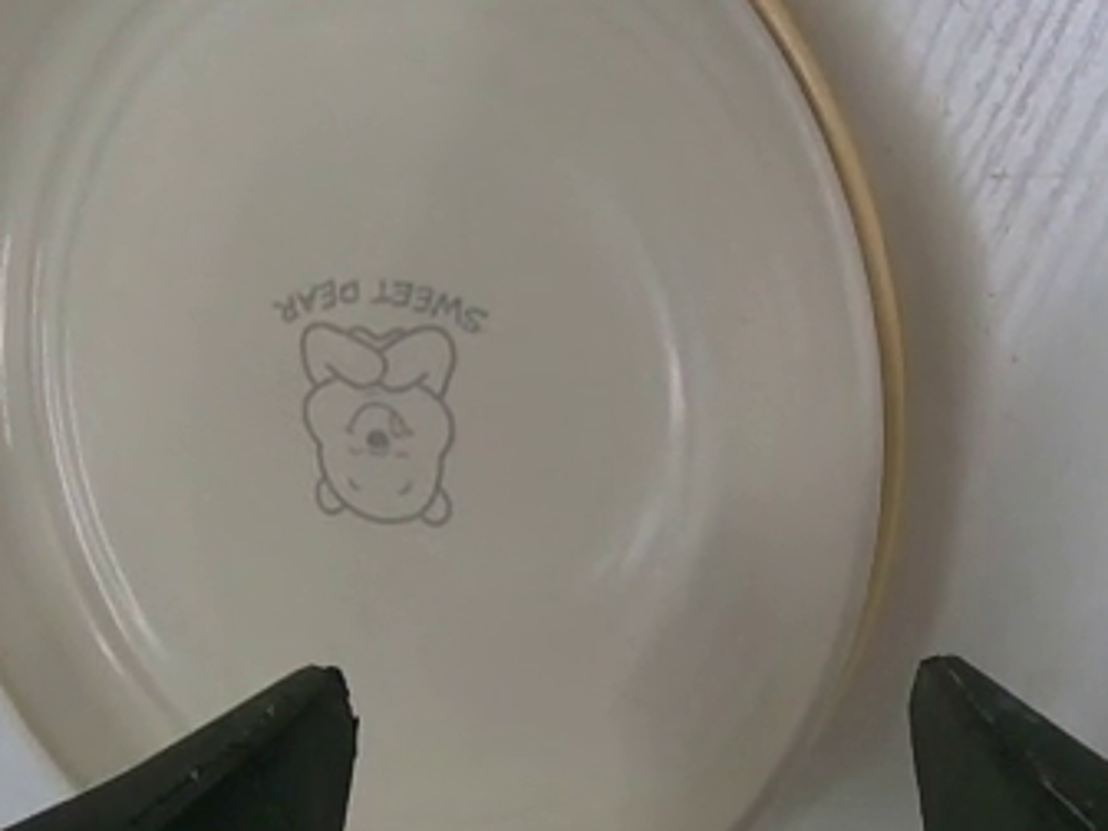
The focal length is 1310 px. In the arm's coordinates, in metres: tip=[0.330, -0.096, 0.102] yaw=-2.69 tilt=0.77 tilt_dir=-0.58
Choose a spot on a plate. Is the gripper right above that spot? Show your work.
Plate: pixel (394, 281)
Where the gripper would land: (797, 575)
Gap right in the image: about -0.072 m
Gap up in the image: about 0.043 m
Image right, in the arm's axes = (cos(yaw), sin(yaw)) = (cos(-2.69), sin(-2.69)) = (-0.900, -0.436)
Image up, in the arm's axes = (-sin(yaw), cos(yaw)) = (0.436, -0.900)
Move = gap right * image right + gap up * image up = -0.072 * (-0.900, -0.436) + 0.043 * (0.436, -0.900) = (0.084, -0.007) m
Target = tip + move = (0.330, -0.096) + (0.084, -0.007) = (0.414, -0.103) m
Distance to move = sqrt(0.084^2 + (-0.007)^2) = 0.084 m
Lined up (within 0.02 m)? 0.084 >= 0.02, so no
